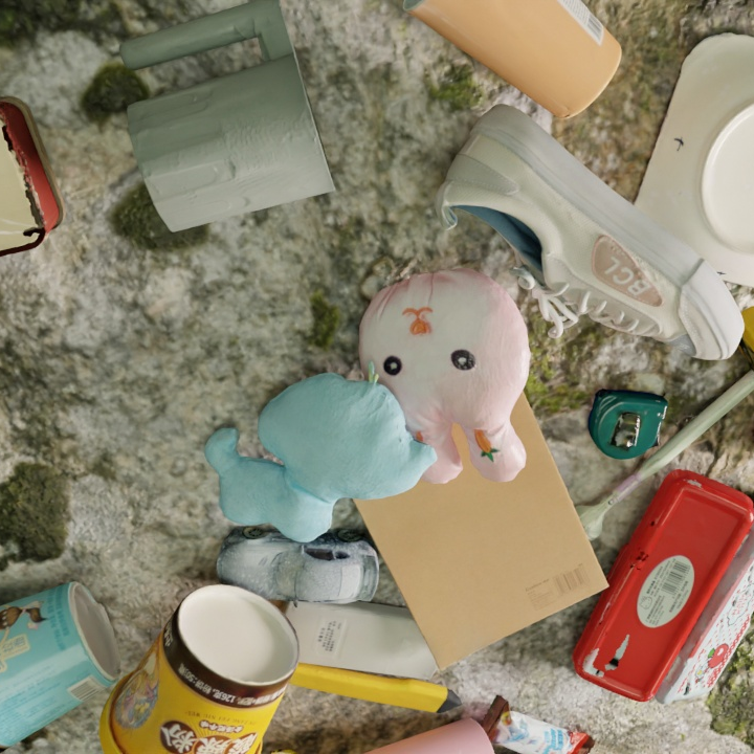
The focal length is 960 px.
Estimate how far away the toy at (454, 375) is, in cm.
65.9
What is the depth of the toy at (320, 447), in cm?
66.7
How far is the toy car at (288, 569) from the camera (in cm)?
72.1
